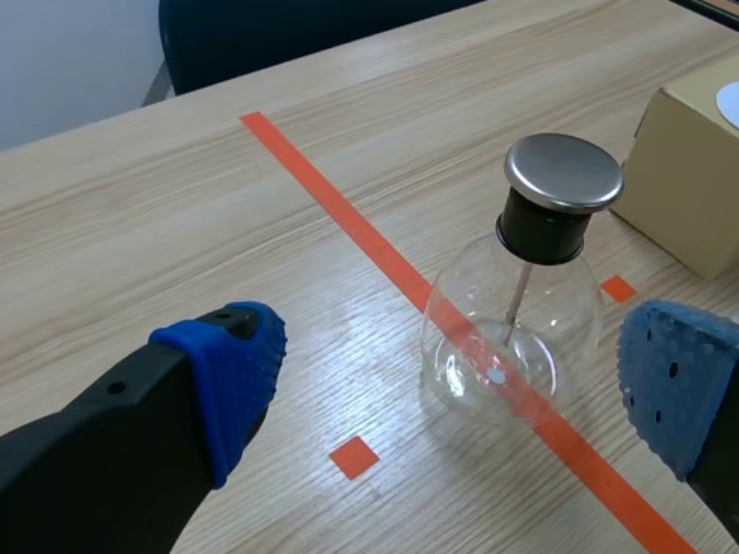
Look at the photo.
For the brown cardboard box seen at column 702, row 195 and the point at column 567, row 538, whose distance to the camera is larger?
The brown cardboard box seen at column 702, row 195.
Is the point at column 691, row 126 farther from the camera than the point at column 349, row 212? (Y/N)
N.
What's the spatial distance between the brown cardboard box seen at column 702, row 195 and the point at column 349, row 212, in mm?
Roughly 264 millimeters.
